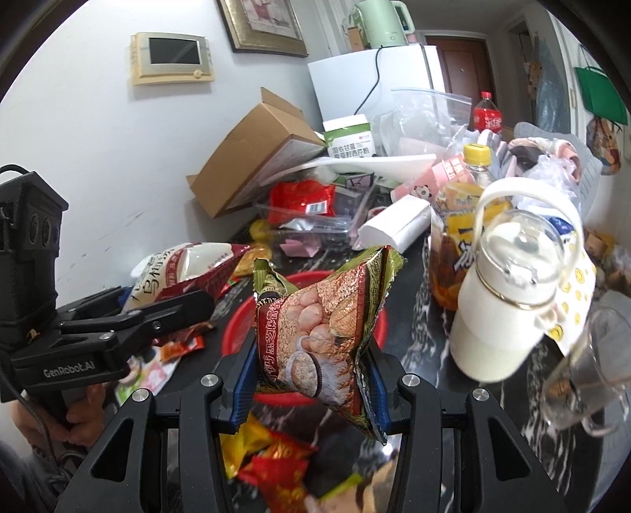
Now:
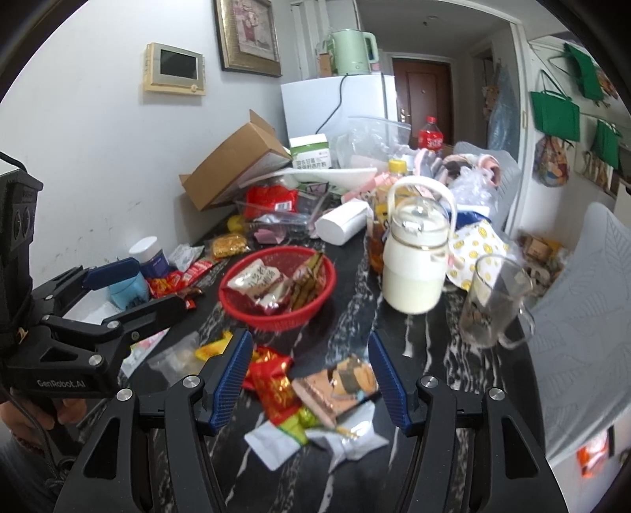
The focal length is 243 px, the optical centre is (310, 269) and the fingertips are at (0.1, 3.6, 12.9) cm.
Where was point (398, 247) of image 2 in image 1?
[489, 300]
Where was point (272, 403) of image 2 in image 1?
[278, 512]
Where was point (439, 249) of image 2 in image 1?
[547, 306]
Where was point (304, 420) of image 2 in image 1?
out of view
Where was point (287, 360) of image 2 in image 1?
[306, 452]
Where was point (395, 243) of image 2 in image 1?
[484, 291]
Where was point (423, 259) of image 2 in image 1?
[524, 321]
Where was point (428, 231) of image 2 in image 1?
[542, 281]
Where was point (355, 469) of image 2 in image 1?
out of view
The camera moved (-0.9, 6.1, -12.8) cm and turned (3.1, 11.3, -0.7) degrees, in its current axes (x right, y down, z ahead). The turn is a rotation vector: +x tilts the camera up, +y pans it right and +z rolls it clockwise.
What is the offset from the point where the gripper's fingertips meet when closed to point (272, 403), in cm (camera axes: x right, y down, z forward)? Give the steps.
Match in image 1: (278, 512)
Lens distortion: too large to triangulate
Depth: about 23.5 cm
Right of the camera: about -4.2 cm
Down from the camera: about 14.6 cm
Offset = (right, down, depth) - fingertips = (-4.2, 14.6, 23.5) - (0.1, 3.6, 12.9) = (-4.3, 11.0, 10.6) cm
Between the fingers? no
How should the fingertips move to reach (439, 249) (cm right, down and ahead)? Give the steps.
Match in image 1: (547, 306)
Lens distortion: too large to triangulate
Depth: about 27.4 cm
Right of the camera: about 16.2 cm
Down from the camera: about -2.5 cm
Offset = (right, down, depth) - fingertips = (16.2, -2.5, 27.4) - (0.1, 3.6, 12.9) = (16.1, -6.1, 14.5) cm
Between the fingers? no
